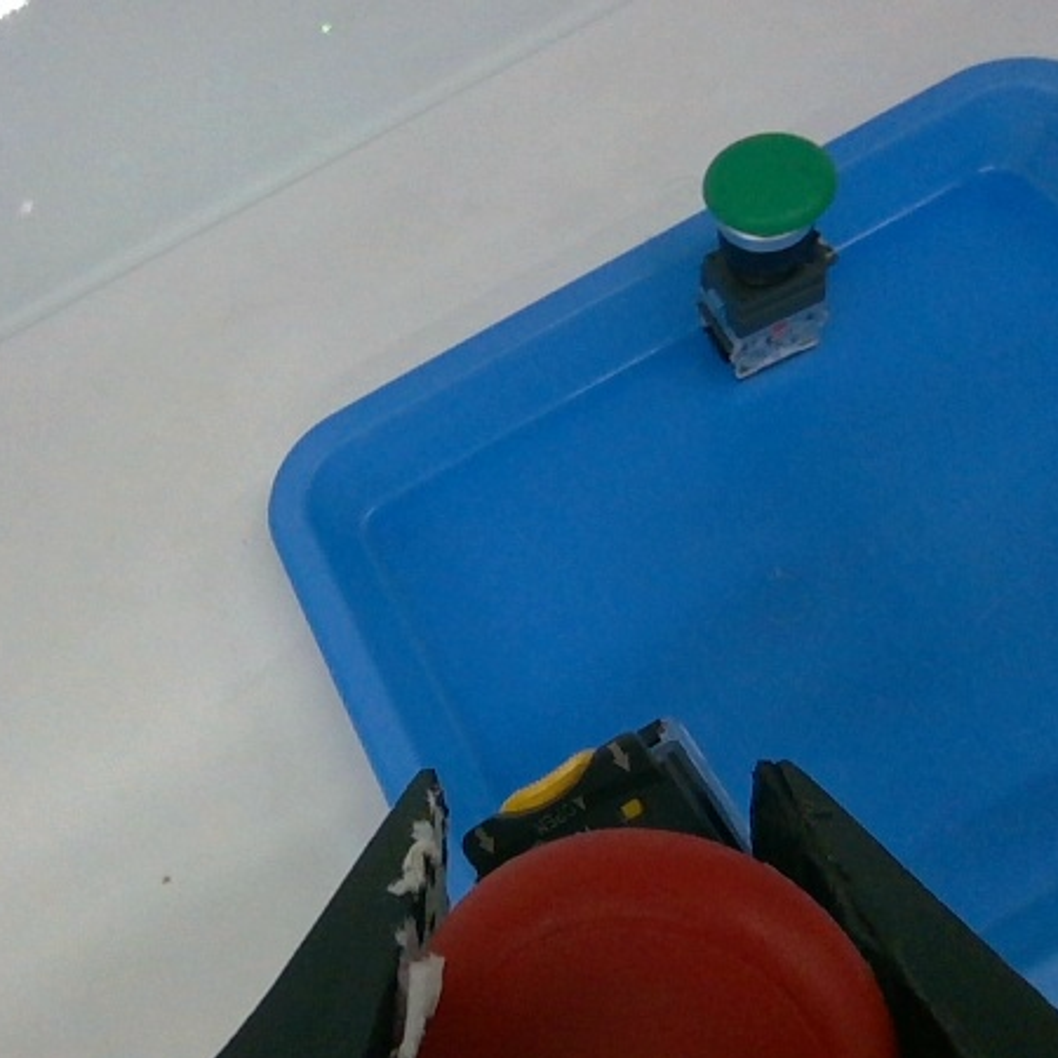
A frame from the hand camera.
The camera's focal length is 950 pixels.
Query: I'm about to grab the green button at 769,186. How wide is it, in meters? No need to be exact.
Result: 0.04 meters
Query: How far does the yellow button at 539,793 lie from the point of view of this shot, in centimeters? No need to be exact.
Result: 11 centimeters
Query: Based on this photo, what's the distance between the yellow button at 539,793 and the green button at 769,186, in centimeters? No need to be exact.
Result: 23 centimeters
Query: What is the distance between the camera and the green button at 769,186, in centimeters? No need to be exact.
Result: 28 centimeters
